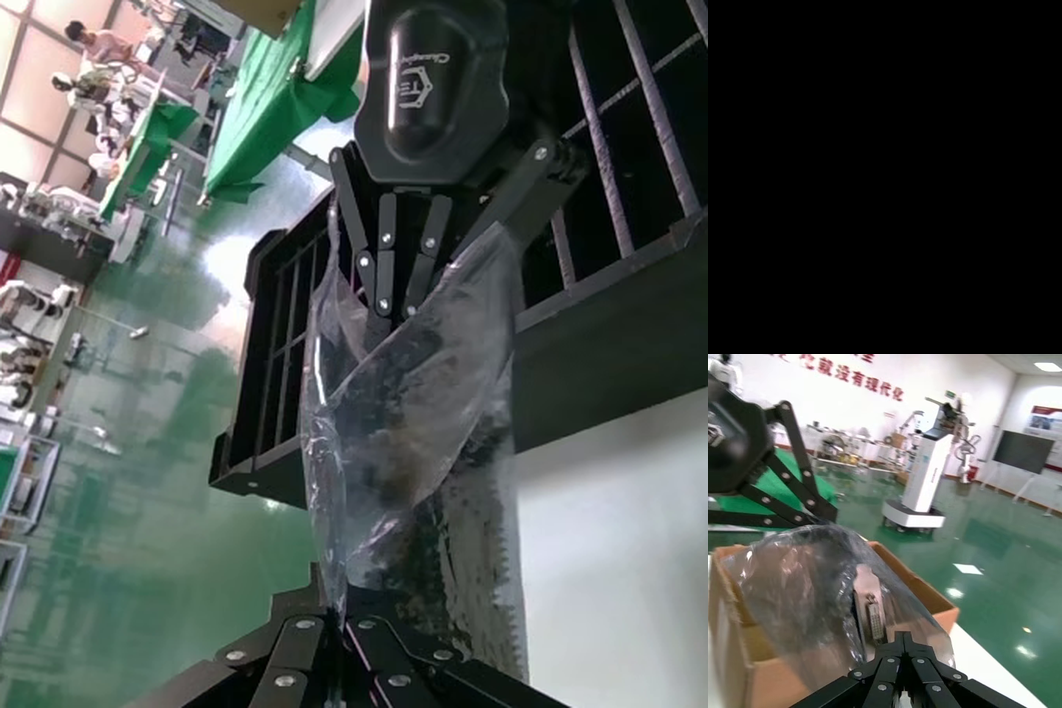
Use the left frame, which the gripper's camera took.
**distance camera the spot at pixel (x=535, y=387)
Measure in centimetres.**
45.4cm

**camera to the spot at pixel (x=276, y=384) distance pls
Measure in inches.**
27.2in

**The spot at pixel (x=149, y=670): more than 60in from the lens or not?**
yep

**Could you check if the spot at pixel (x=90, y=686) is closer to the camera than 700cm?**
yep

